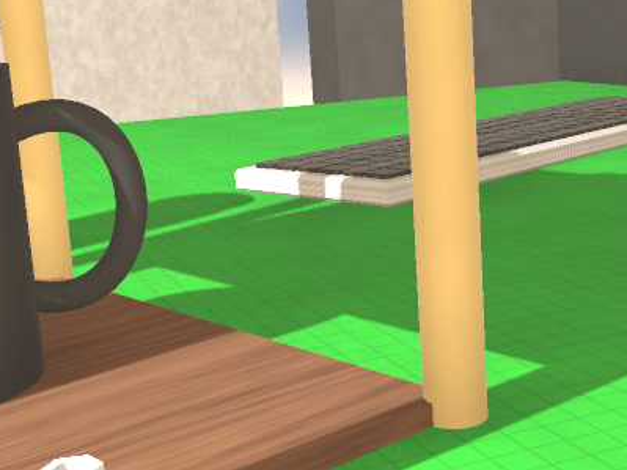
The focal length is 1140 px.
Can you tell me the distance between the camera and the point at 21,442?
306 mm

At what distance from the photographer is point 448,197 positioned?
0.295 m

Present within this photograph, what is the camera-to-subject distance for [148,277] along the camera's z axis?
0.509 m

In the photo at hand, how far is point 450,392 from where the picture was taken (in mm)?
306

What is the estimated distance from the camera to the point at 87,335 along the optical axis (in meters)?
0.401

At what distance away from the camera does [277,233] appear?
0.584 metres

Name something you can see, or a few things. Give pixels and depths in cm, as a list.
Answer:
- keyboard (498, 148): 71.3 cm
